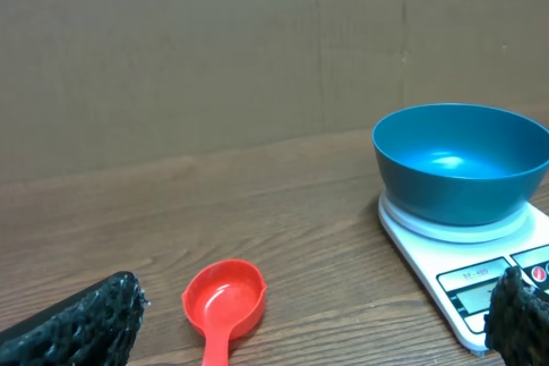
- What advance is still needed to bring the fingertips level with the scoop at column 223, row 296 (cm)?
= 15.9
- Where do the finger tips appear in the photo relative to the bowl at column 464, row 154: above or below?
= Below.
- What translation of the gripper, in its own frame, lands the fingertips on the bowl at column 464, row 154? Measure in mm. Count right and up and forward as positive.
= [165, -106, 315]
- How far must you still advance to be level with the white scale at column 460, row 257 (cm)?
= 17.9
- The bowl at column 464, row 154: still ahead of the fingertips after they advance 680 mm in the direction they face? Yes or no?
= No.
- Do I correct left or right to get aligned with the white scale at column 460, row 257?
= right
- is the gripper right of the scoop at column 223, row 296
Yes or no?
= Yes.
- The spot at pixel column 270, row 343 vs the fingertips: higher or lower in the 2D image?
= Lower.
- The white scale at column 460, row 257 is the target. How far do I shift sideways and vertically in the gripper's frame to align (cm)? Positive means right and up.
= [12.0, -14.1]
